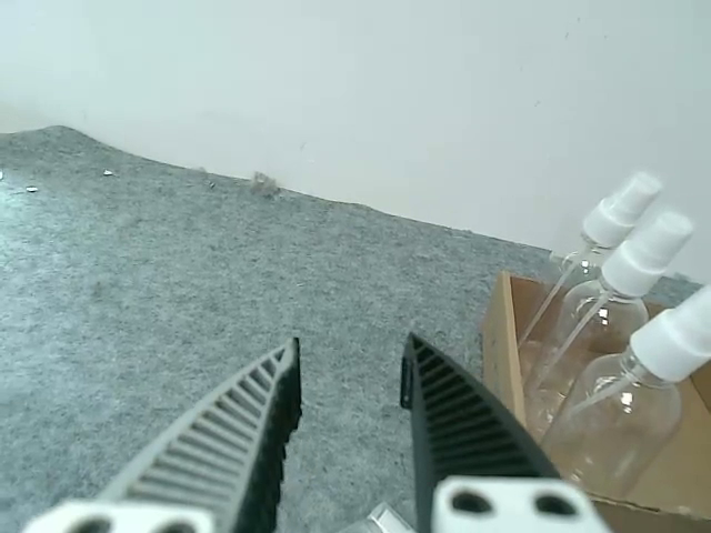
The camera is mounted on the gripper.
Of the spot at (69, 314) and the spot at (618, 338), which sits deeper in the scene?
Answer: spot at (69, 314)
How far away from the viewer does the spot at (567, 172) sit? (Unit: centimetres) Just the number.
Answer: 53.0
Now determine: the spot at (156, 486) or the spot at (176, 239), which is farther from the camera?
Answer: spot at (176, 239)
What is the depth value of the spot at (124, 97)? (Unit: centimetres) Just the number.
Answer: 60.9
